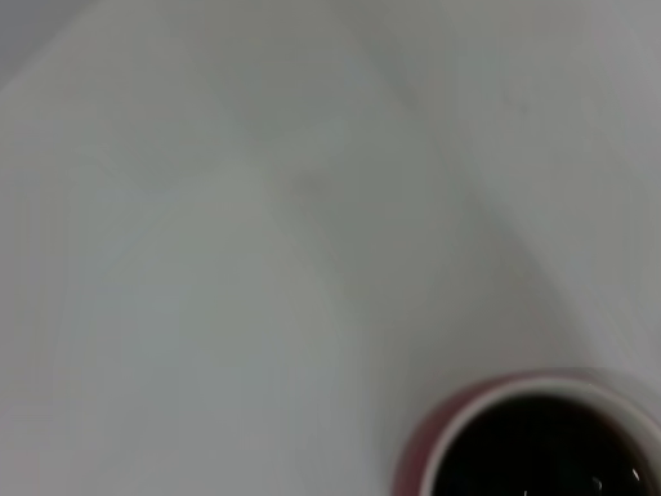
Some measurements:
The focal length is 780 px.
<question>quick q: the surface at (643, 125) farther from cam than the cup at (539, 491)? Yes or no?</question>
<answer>Yes.</answer>
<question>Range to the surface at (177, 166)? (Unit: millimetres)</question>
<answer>Somewhere near 343 millimetres.</answer>
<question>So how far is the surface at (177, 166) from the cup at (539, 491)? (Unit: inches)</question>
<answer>roughly 8 inches</answer>
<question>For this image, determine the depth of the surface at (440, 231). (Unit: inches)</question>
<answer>Estimated at 13 inches.</answer>
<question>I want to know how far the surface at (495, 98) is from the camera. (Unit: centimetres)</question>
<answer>It's roughly 34 centimetres from the lens.</answer>
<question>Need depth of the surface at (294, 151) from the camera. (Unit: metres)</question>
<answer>Maybe 0.34 metres.</answer>
